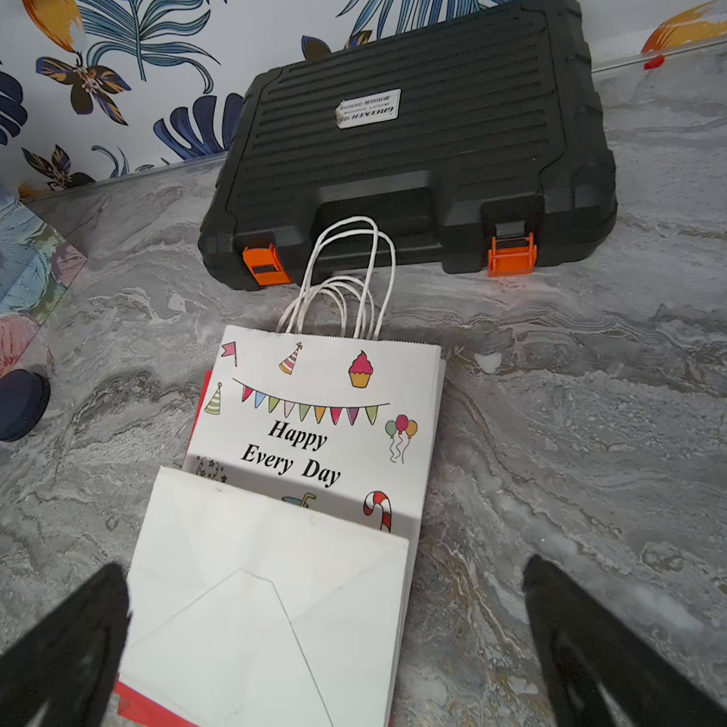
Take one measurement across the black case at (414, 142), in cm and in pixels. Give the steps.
Actual size ≈ 36.2 cm
Edges: (227, 158), (602, 127)
Size in pixels = √((602 − 227)² + (158 − 127)²) = 376 px
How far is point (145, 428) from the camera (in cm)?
43.3
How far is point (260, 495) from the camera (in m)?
0.311
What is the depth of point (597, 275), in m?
0.350
